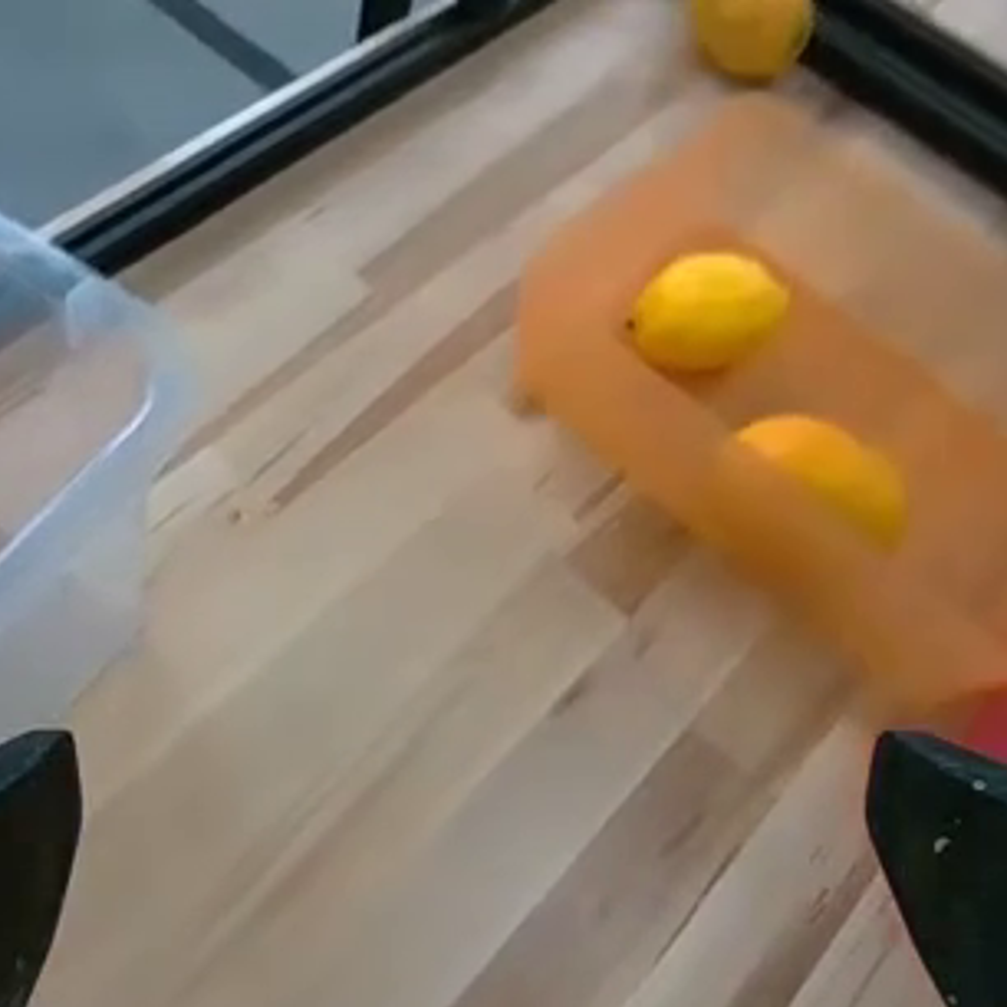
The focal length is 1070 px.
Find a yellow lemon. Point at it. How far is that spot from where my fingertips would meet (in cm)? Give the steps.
Where the fingertips would meet: pixel (487, 787), depth: about 11.0 cm
Yellow lemon: pixel (817, 455), depth: about 42.3 cm
Ahead = object depth - fingertip depth = 42.3 - 11.0 = 31.3 cm
Right of the fingertips: about 16.1 cm
Down from the fingertips: about -7.7 cm
Total distance = sqrt(ahead^2 + right^2 + down^2) = sqrt(31.3^2 + 16.1^2 + (-7.7)^2) = 36.0 cm
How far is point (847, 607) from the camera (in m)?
0.422
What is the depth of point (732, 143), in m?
0.508
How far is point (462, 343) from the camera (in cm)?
49.4
